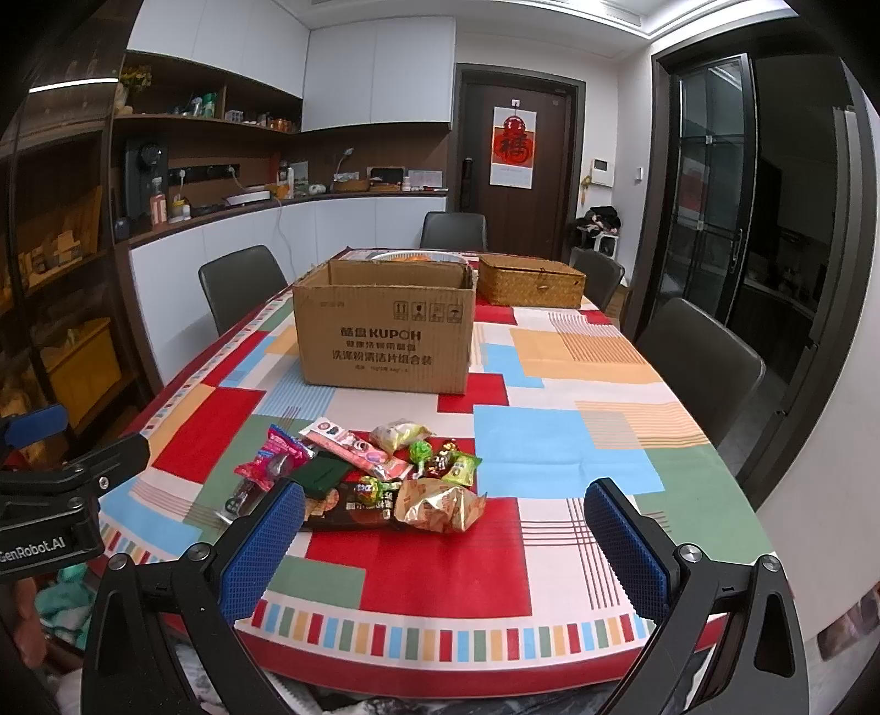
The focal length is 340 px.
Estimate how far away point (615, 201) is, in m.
2.04
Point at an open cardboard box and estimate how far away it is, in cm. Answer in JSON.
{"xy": [385, 330], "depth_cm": 40.9}
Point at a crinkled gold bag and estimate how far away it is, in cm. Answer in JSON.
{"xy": [440, 509], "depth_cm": 26.2}
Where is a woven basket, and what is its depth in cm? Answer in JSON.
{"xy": [531, 281], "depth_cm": 76.0}
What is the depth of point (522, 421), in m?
0.42
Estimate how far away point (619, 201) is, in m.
1.98
